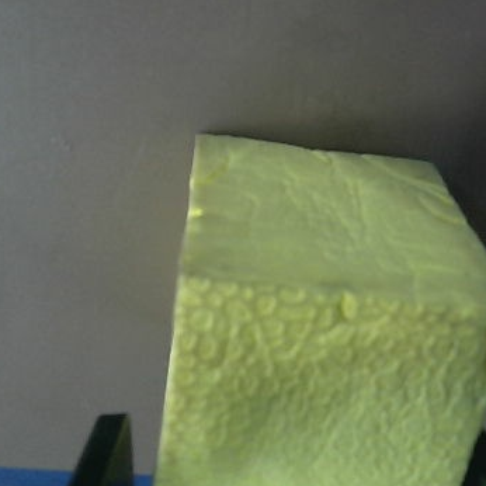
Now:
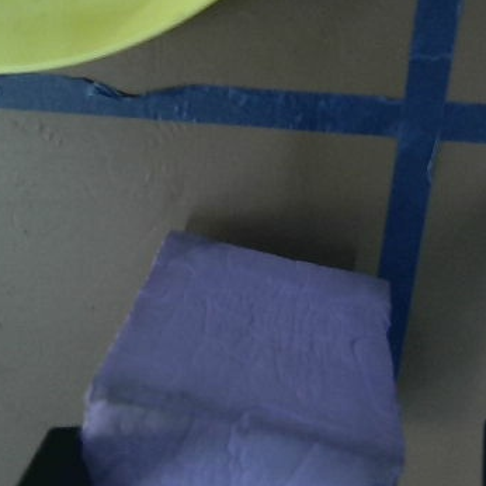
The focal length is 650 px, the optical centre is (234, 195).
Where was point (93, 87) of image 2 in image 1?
out of view
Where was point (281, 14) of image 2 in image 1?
out of view
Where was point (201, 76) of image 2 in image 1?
out of view
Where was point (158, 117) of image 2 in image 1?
out of view
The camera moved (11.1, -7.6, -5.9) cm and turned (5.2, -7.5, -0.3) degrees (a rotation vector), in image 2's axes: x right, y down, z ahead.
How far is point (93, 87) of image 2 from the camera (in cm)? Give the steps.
Match in image 1: out of view, so can't triangulate
Estimated depth ≈ 16.4 cm
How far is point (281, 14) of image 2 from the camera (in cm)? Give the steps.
Match in image 1: out of view, so can't triangulate
Estimated depth ≈ 15.3 cm
